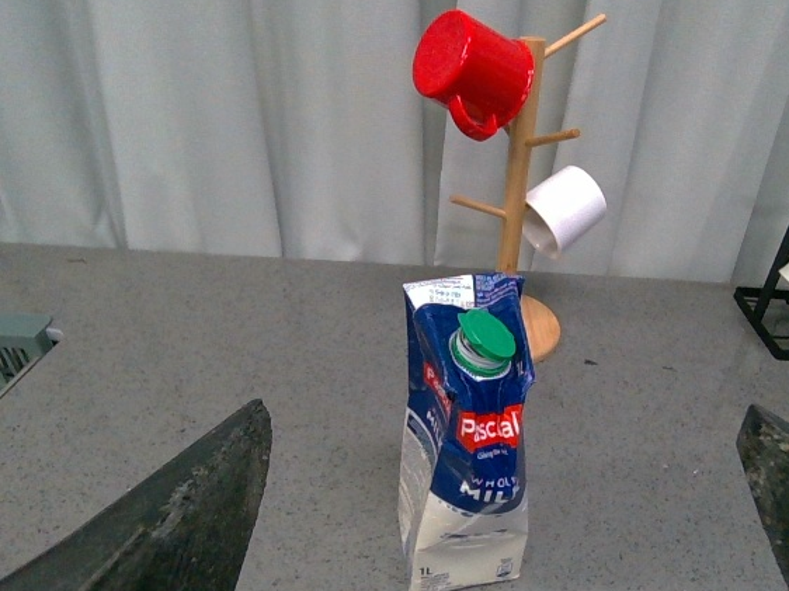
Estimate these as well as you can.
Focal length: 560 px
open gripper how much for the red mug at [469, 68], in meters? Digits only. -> 0.090
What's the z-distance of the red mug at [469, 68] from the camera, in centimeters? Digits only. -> 40.0
